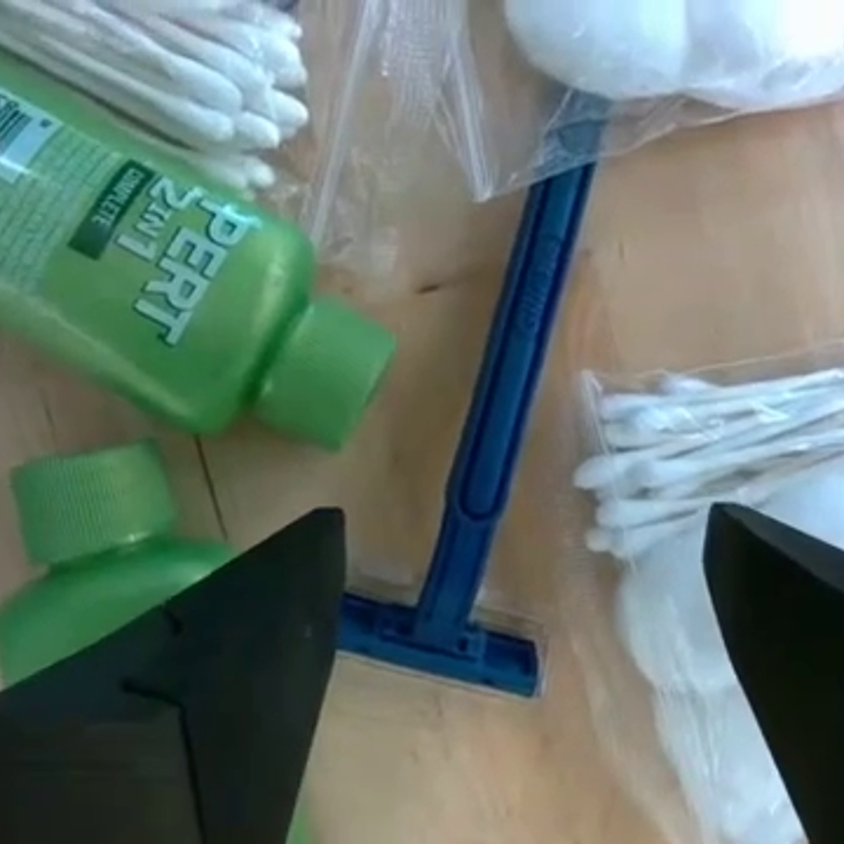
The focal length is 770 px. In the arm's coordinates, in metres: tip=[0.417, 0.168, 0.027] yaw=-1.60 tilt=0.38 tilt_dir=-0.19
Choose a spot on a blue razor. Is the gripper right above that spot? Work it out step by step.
Blue razor: at (486, 470)
Going straight down, the gripper lands at: (516, 525)
Offset right in the picture ≈ -0.006 m
Offset up in the picture ≈ 0.011 m
Picture right, in the arm's axes = (cos(yaw), sin(yaw)) = (cos(-1.60), sin(-1.60)) = (-0.029, -1.000)
Picture up, in the arm's axes = (-sin(yaw), cos(yaw)) = (1.000, -0.029)
Move = offset right × picture right + offset up × picture up = -0.006 × (-0.029, -1.000) + 0.011 × (1.000, -0.029) = (0.011, 0.006) m
Target = tip + move = (0.417, 0.168) + (0.011, 0.006) = (0.428, 0.174) m
Length of the move = √(0.011² + 0.006²) = 0.013 m
Lined up (within 0.02 m)? 0.013 < 0.02, so yes
